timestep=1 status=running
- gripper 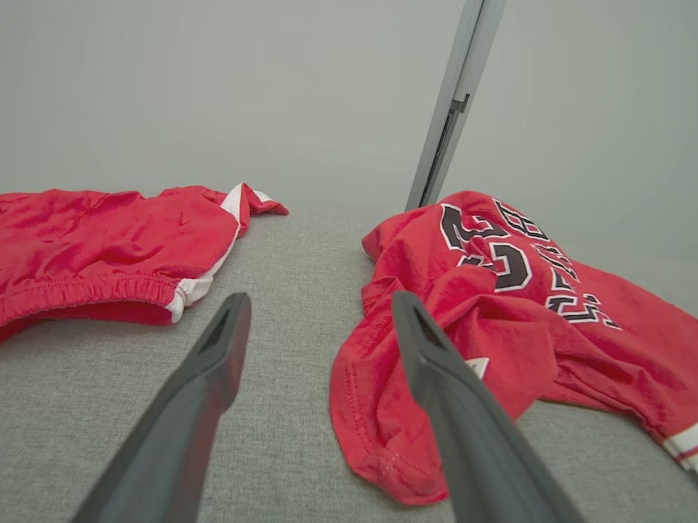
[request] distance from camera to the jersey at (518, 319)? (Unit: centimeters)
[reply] About 22.4 cm
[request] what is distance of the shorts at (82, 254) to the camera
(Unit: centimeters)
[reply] About 21.8 cm
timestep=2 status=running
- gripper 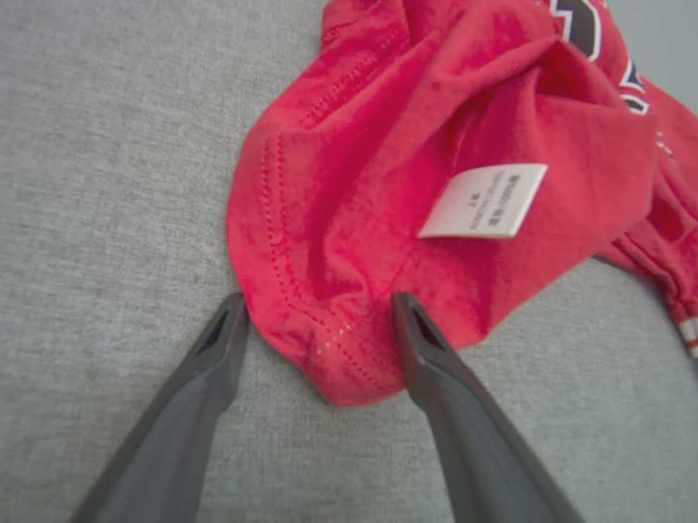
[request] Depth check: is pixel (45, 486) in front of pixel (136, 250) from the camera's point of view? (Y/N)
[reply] Y
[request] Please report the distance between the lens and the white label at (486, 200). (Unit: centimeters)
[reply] About 10.7 cm
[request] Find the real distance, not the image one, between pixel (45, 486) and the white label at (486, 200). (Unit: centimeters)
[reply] About 13.0 cm
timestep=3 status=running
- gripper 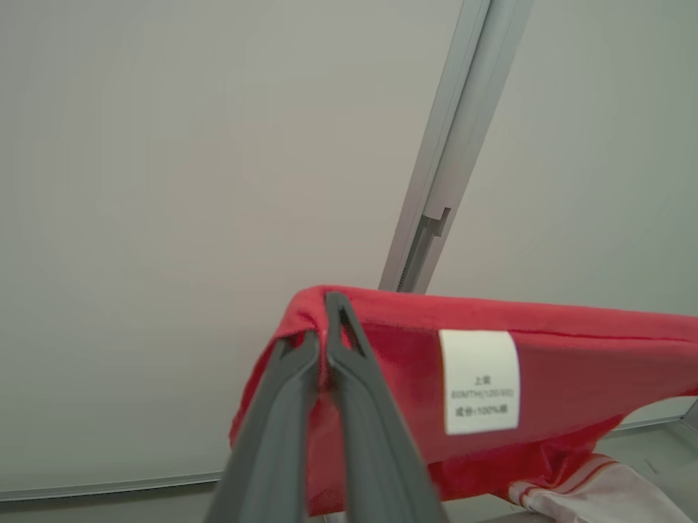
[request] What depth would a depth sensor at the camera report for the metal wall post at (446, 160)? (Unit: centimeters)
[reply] About 40.5 cm
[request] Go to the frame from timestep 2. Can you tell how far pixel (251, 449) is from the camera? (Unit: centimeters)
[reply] About 8.5 cm
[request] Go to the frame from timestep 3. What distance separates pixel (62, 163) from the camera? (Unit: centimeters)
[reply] About 28.0 cm
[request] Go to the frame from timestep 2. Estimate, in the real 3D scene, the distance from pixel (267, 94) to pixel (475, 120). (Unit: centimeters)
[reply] About 7.5 cm
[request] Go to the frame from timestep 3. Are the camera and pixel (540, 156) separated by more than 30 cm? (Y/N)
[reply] Y
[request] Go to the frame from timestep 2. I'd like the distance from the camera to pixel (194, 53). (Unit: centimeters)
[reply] About 12.7 cm
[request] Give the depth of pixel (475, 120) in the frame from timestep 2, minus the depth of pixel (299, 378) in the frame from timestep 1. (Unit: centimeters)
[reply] -8.4 cm
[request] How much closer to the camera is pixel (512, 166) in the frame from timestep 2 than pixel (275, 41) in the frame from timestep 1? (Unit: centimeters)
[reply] 54.7 cm
